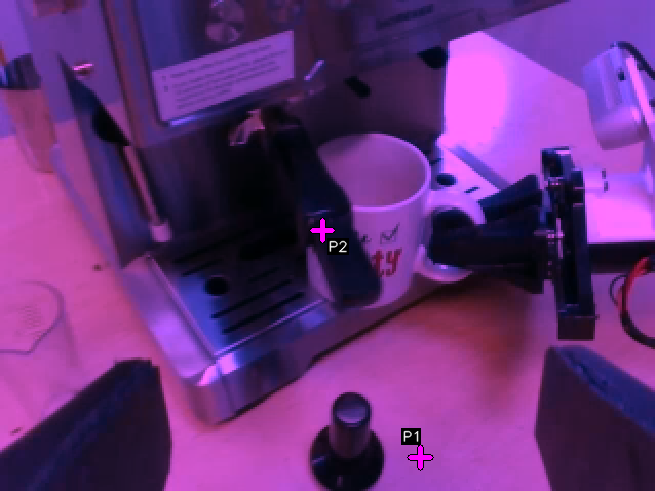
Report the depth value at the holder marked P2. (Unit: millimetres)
290 mm.

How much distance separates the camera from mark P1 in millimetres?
421 mm.

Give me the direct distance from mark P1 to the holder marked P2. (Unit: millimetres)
207 mm.

